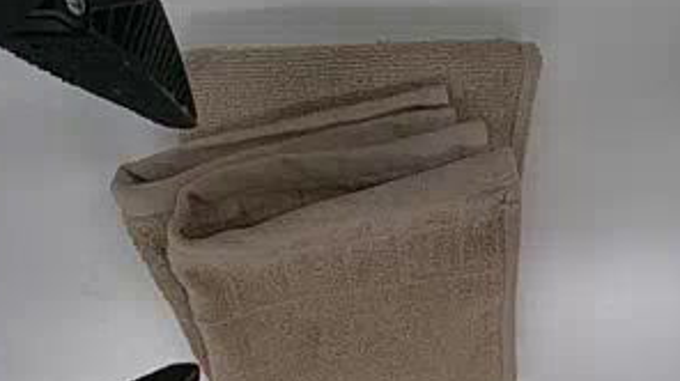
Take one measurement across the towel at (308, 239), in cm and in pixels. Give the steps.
Physical size ≈ 19.3 cm
Edges: (135, 245), (517, 234)
Size in pixels = sqrt((517 - 135)^2 + (245 - 234)^2) = 382 px
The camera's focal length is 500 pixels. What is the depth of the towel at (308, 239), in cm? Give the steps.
Distance from the camera = focal length * physical size / size in pixels = 500 * 19.3 / 382 = 25.3 cm
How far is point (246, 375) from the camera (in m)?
0.272
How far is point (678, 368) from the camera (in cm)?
37.2
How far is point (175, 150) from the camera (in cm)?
23.7
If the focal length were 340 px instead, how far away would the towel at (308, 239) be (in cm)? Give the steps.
Distance from the camera = focal length * physical size / size in pixels = 340 * 19.3 / 382 = 17.2 cm
